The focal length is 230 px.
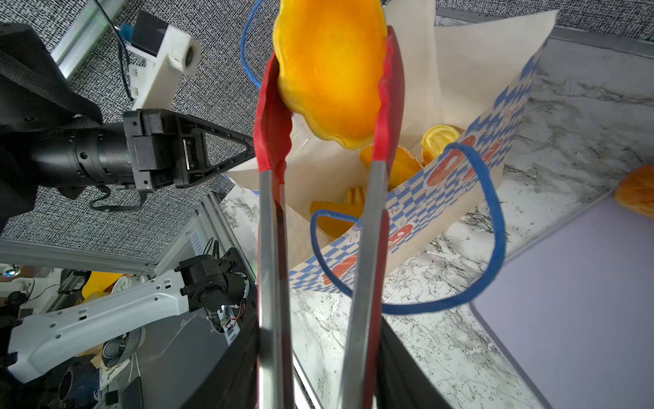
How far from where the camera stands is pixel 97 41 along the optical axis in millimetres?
411

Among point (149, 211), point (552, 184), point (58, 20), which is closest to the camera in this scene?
point (552, 184)

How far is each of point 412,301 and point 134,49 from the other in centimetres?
45.9

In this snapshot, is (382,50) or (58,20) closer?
(382,50)

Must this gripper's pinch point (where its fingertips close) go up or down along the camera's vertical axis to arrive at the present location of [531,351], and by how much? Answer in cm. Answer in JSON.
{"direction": "down", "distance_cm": 13.0}

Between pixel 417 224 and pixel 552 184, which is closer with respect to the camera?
pixel 417 224

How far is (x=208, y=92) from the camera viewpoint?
0.589 meters

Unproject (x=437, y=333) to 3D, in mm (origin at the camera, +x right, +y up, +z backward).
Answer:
(179, -189, -343)

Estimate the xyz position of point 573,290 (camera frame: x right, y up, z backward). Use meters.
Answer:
(0.324, -0.109, -0.291)

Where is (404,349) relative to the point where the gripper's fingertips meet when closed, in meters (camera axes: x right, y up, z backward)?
(0.027, 0.006, 0.022)

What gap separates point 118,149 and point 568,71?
63.9cm

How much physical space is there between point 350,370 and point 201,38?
0.655m

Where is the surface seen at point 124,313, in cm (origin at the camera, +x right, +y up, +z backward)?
(-30.6, -17.0, -36.1)

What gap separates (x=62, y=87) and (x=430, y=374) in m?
0.511

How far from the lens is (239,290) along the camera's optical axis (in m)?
0.501

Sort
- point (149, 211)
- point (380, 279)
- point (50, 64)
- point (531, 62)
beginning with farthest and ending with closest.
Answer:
1. point (149, 211)
2. point (50, 64)
3. point (531, 62)
4. point (380, 279)

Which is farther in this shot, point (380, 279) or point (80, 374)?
point (80, 374)

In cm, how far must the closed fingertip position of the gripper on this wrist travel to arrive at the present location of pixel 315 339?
38.1

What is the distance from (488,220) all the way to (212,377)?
1.380ft

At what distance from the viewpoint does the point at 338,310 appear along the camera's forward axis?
42.3 cm

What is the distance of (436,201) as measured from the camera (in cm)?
24.0

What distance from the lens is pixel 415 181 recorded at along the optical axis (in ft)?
0.554

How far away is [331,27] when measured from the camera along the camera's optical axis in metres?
0.103

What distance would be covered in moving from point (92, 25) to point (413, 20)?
53.2 centimetres

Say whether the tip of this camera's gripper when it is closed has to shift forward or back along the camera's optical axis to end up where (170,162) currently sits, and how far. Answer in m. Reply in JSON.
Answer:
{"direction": "forward", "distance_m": 0.124}

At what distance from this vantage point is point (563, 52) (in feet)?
1.279

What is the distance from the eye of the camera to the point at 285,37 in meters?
0.101
